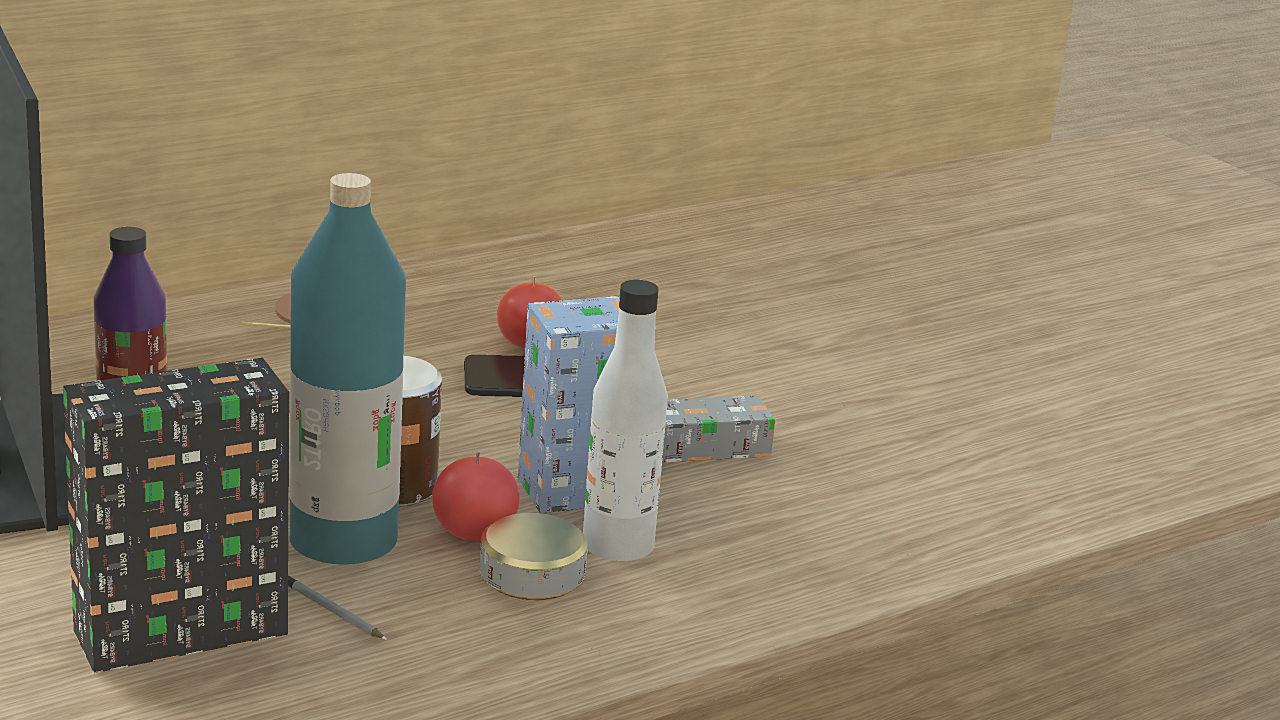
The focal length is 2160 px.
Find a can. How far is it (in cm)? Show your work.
Position in the image: (533, 556)
Opposite edges: (480, 556), (586, 556)
Span in the image = 586 - 480 = 106 px
Actual span ≈ 8.3 cm
Distance from the camera = focal length · actual span / span in the image = 2160 · 8.3 / 106 = 169.1 cm
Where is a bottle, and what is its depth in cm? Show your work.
Position in the image: (346, 384)
Opposite edges: (344, 563), (349, 173)
Span in the image = √((349 - 344)² + (563 - 173)²) = 390 px
Actual span ≈ 31.7 cm
Distance from the camera = focal length · actual span / span in the image = 2160 · 31.7 / 390 = 175.6 cm
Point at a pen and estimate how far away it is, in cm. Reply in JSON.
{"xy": [334, 608], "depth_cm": 165.9}
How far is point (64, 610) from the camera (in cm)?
163.9
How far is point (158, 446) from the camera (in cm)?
151.3
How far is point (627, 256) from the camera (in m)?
2.343
